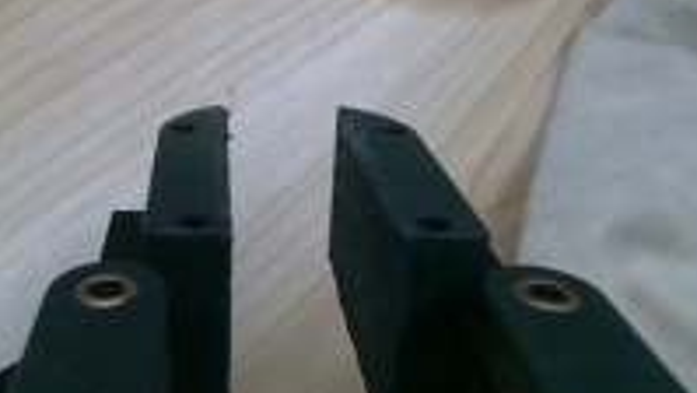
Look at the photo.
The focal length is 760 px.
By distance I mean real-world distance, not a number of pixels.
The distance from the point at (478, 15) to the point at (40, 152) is 10.3 cm.
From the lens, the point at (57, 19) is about 16.0 cm away.
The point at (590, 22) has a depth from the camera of 18.3 cm.
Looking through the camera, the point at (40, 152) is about 14.5 cm away.
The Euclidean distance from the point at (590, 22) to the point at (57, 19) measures 12.1 cm.
